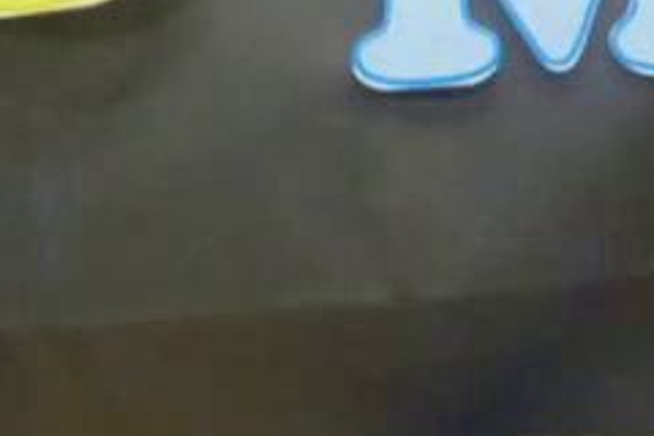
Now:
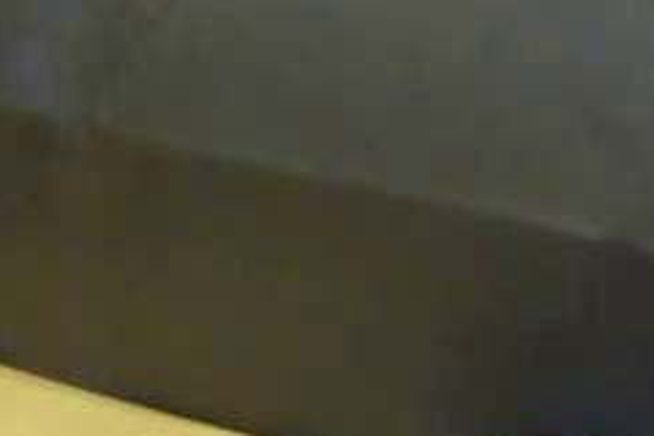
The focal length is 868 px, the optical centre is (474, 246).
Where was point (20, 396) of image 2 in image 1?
out of view
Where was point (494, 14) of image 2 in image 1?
[259, 167]
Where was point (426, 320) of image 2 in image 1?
[296, 392]
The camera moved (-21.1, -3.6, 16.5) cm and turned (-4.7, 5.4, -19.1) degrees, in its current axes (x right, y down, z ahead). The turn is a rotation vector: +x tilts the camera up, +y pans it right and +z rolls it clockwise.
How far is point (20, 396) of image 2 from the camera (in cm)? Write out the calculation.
Same point in image 1: out of view, so can't triangulate
Depth: about 46.6 cm
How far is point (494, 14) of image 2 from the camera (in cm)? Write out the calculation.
Same point in image 1: (259, 167)
Lens distortion: too large to triangulate
Depth: about 51.1 cm
